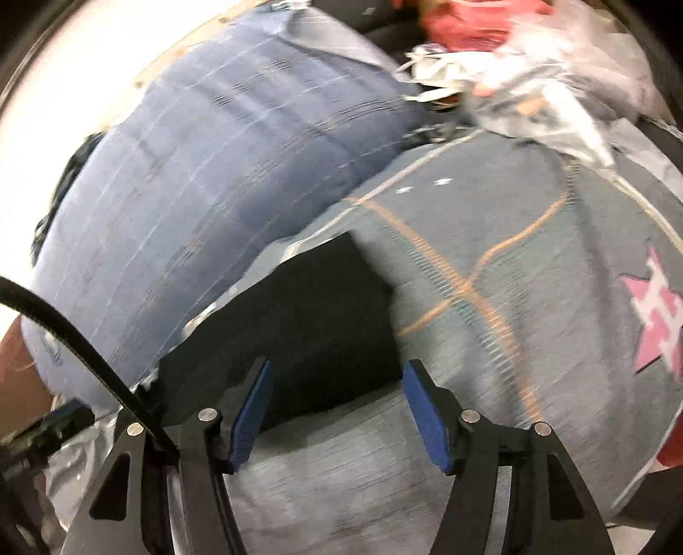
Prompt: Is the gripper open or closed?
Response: The gripper is open, with its two fingers spread apart.

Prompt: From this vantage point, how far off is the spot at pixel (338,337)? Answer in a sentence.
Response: The z-distance from the camera to the spot at pixel (338,337) is 5.9 inches.

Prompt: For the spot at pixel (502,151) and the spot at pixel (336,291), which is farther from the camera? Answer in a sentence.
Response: Between the spot at pixel (502,151) and the spot at pixel (336,291), the more distant from the lens is the spot at pixel (502,151).

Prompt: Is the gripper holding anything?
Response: No, nothing is gripped between its fingers.

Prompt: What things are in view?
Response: Black cloth, blue pillow-like cushion, grey fabric with a pink star, plastic bags, black cable, gripper fingers

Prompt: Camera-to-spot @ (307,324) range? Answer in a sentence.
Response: The spot @ (307,324) appears at a camera distance of 6.8 inches.

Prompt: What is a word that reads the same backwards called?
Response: A palindrome

